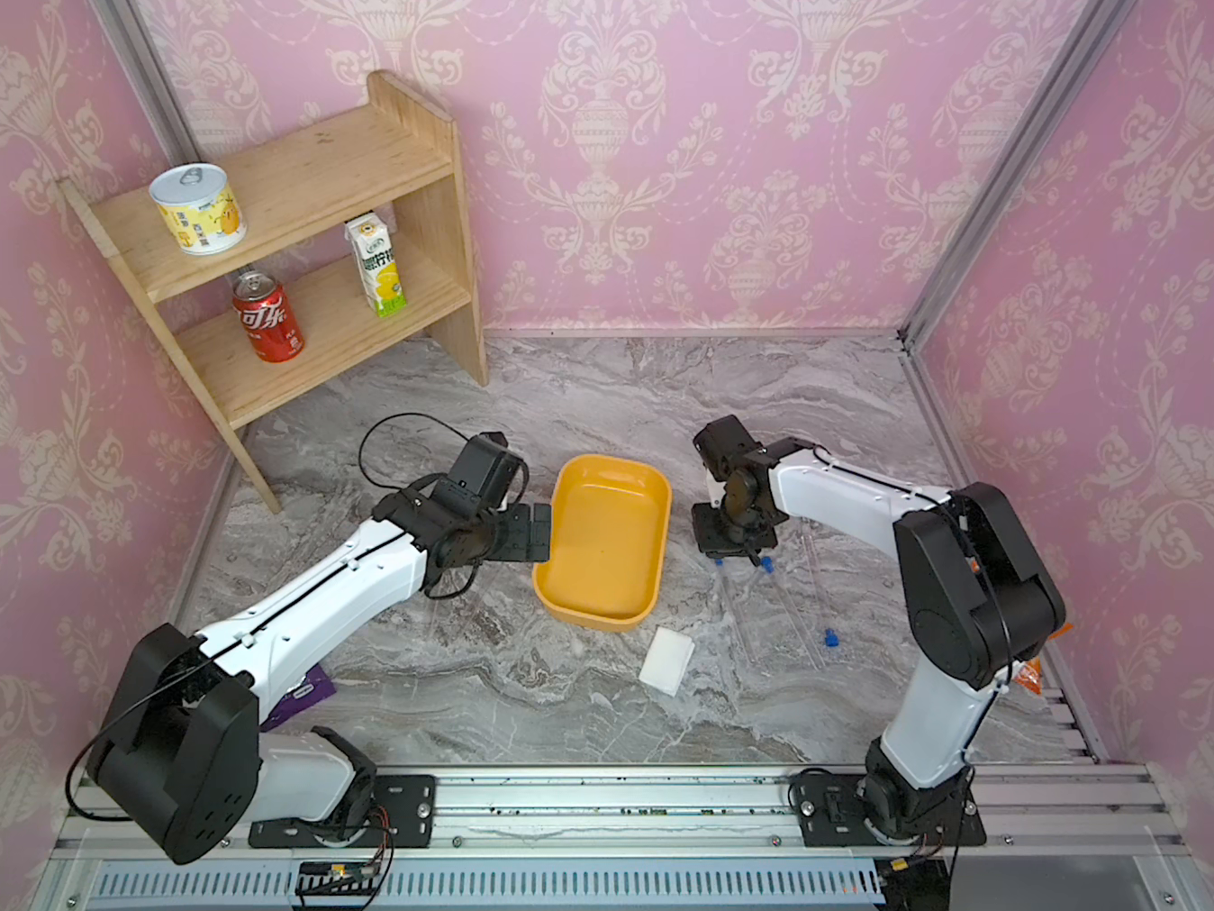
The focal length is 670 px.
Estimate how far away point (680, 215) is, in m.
1.068
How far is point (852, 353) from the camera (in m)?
1.203
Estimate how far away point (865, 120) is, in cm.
94.4
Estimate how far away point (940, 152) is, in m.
0.980
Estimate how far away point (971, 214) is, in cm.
105.5
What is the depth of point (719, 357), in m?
1.203
